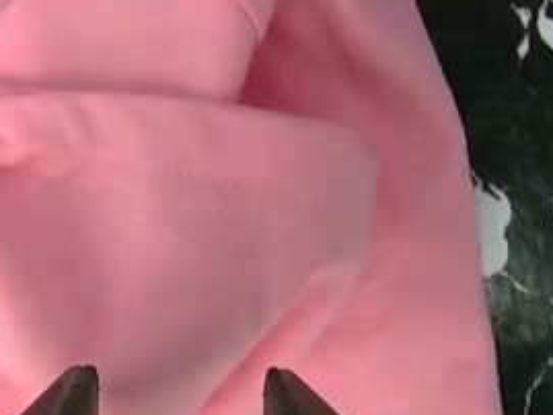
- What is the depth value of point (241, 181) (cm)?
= 15.8
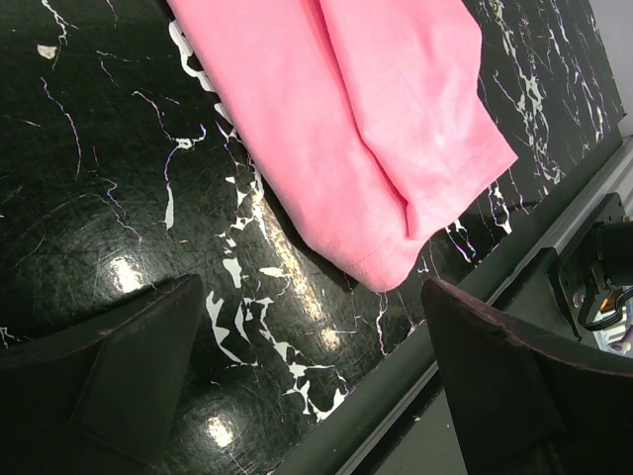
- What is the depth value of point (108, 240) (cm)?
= 14.8
